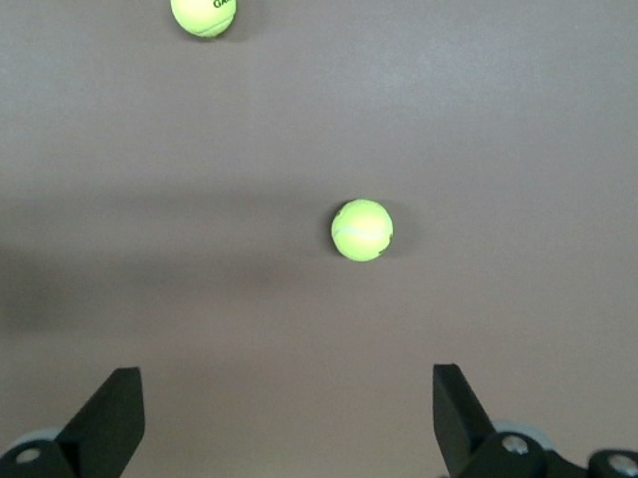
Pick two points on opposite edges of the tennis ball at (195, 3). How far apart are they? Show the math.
Real span ≈ 6.5 cm
Endpoints: (171, 3), (235, 3)
Span in pixels = 235 - 171 = 64 px
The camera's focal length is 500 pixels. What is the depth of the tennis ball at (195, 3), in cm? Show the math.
Depth = focal length · real span / span in pixels = 500 · 6.5 / 64 = 50.8 cm
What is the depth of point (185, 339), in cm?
61.7
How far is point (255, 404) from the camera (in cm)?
62.6
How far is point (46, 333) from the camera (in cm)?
62.2
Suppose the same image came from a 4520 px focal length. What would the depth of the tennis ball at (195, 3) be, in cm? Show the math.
Depth = focal length · real span / span in pixels = 4520 · 6.5 / 64 = 459.1 cm
